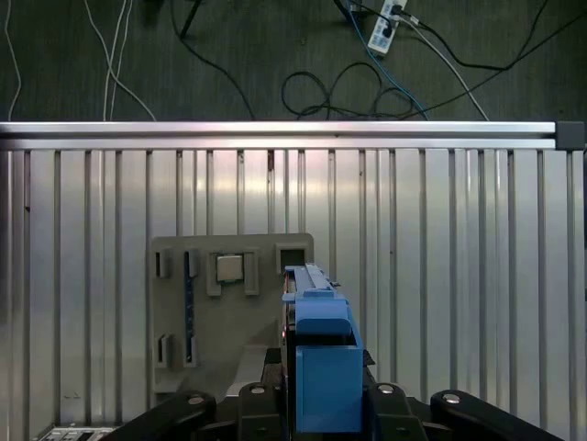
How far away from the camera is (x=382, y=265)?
478 mm

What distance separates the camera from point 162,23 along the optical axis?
1.326m

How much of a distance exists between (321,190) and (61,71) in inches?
52.33

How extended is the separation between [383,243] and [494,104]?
118.4 cm

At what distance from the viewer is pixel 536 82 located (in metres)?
1.359

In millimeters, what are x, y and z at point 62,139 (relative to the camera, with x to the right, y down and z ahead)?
(-301, -112, 474)

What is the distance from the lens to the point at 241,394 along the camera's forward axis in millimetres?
105

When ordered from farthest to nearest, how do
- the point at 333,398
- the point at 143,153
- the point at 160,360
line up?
the point at 143,153 → the point at 160,360 → the point at 333,398

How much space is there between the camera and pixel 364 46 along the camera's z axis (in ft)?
4.373

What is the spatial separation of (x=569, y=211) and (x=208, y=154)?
490 mm

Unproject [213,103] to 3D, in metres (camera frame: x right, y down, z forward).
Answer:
(-0.284, -0.441, 1.322)

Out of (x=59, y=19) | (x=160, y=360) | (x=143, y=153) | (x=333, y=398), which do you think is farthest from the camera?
(x=59, y=19)

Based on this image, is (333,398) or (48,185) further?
(48,185)

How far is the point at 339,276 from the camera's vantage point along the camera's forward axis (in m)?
0.476

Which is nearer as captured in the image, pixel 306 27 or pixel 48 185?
pixel 48 185

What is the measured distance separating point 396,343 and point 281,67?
1.137 metres

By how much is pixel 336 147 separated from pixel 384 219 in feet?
0.374

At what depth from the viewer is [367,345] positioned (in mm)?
475

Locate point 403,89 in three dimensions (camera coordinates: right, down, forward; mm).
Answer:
(413, -499, 1339)

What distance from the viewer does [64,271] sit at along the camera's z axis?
1.547 feet

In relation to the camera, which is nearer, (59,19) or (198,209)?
(198,209)

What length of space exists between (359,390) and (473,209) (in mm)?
438

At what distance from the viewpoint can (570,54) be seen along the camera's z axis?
4.478 feet
